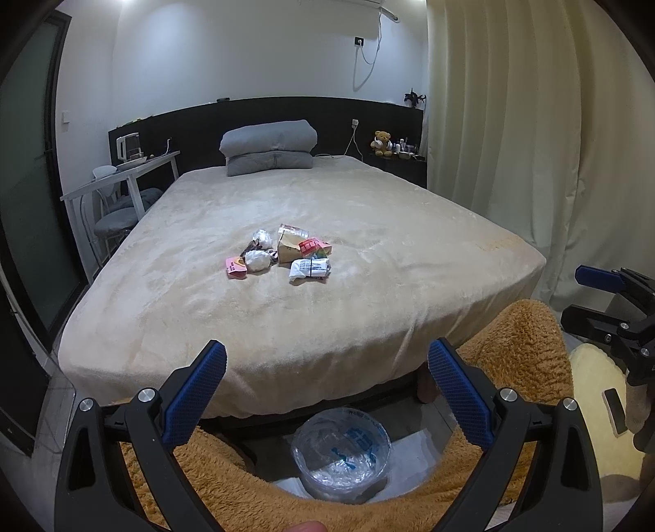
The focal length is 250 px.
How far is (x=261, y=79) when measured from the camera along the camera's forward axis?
5.342ft

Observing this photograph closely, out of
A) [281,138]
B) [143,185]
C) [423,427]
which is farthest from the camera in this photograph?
[143,185]

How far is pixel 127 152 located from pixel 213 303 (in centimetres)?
168.1

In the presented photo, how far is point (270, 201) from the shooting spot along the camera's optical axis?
984 millimetres

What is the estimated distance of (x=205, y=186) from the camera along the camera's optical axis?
1320 millimetres

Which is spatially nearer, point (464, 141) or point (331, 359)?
point (331, 359)

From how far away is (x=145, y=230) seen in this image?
2.492 ft

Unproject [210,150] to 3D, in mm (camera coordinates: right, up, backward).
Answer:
(-991, 1028, -1782)

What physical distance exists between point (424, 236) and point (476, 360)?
0.43 meters

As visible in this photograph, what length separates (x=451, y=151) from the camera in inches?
71.57

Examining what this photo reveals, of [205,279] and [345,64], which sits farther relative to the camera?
[345,64]

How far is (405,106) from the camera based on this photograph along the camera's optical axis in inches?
81.28

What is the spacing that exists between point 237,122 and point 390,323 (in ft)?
6.70

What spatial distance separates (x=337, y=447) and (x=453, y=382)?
72.0cm

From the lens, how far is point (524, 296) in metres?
0.67

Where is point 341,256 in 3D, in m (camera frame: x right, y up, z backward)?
(0.030, 0.040, -0.608)

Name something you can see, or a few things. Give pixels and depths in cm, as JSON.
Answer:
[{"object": "lined bin", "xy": [342, 454], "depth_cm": 60.2}]

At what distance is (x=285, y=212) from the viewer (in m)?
0.85
